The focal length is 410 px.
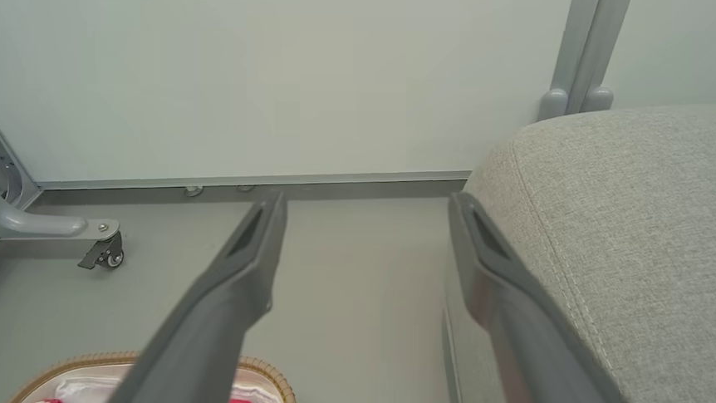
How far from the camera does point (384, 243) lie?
72.4 centimetres

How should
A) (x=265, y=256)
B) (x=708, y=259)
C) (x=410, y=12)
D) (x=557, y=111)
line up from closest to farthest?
(x=265, y=256)
(x=708, y=259)
(x=410, y=12)
(x=557, y=111)

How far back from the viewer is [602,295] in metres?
0.242

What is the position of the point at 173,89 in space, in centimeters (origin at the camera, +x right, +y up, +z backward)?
(-29.8, 18.1, -63.7)

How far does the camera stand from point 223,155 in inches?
28.59

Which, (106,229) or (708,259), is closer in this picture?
(708,259)

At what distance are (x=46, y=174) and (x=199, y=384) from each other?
2.961ft

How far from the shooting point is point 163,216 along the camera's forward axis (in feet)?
2.629

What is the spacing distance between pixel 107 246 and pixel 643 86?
35.75 inches

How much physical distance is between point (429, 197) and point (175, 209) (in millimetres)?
507

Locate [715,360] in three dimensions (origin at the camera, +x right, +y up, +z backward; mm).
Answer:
(173, -77, -197)

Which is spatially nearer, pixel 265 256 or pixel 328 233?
pixel 265 256

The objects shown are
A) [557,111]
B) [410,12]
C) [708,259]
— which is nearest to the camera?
[708,259]

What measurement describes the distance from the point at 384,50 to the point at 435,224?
32.8 centimetres

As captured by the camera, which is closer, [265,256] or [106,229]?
[265,256]

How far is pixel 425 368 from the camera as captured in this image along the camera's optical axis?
0.561 metres

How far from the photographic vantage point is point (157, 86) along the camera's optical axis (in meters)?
0.633

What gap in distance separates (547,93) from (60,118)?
0.816m

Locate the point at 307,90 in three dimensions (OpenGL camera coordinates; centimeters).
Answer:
(-8.0, 17.8, -63.7)

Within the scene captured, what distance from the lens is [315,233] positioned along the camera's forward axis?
29.42 inches

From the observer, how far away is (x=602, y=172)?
305 mm

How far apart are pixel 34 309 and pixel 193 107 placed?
0.420m

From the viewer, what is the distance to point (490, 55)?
1.952 ft
